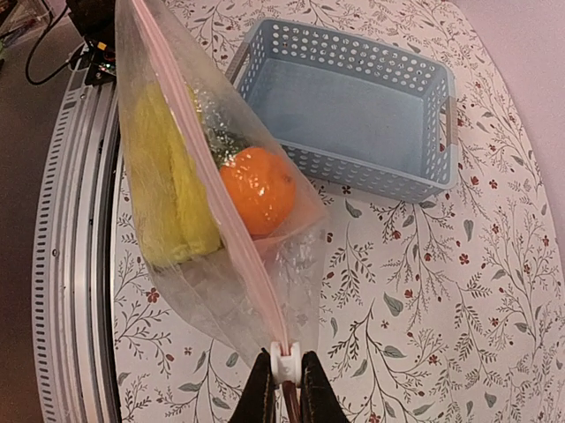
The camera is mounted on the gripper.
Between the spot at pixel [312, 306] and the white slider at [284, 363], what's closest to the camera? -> white slider at [284, 363]
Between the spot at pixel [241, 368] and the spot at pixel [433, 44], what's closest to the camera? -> spot at pixel [241, 368]
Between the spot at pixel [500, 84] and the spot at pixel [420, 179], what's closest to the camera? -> spot at pixel [420, 179]
